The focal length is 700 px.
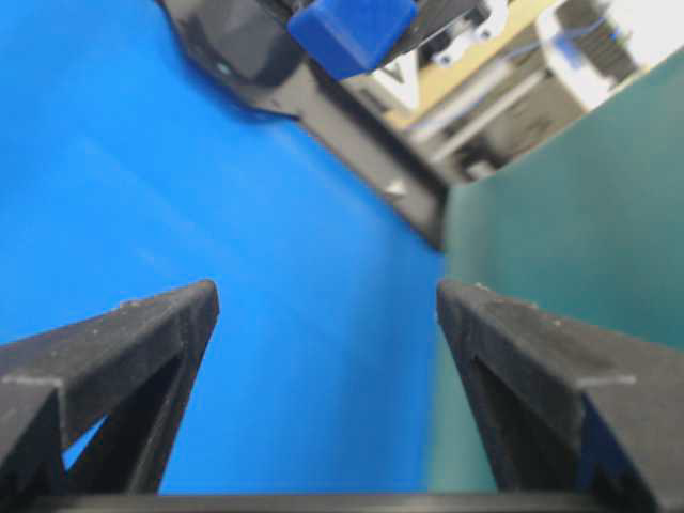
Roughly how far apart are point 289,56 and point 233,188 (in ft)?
0.598

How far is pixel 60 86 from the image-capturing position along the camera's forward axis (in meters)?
0.562

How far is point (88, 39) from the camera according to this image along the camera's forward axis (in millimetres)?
616

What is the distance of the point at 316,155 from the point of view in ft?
2.649

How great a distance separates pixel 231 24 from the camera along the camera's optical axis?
72.3 centimetres

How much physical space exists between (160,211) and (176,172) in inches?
2.11

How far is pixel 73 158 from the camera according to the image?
533 mm

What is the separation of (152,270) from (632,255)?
0.453 metres

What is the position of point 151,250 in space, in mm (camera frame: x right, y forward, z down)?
(-147, 548, -11)

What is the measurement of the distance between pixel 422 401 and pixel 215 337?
0.264 m

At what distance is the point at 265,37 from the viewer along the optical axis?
72.6cm

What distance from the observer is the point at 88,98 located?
0.578m

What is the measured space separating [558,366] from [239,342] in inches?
19.33

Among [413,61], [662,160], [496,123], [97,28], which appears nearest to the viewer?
[97,28]

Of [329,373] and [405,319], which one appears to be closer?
[329,373]

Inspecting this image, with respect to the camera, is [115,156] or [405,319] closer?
[115,156]

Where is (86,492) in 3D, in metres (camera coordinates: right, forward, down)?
(-0.041, 0.114, 0.037)

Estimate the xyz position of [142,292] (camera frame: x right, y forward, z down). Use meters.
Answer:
(-0.146, 0.521, 0.021)

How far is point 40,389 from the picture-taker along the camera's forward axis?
87 mm

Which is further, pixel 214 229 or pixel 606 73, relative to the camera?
pixel 606 73

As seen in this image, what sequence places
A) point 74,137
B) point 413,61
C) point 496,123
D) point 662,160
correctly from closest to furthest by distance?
point 74,137 < point 662,160 < point 413,61 < point 496,123

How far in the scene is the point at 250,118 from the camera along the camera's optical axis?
2.443 ft

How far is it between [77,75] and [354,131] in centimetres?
40.6
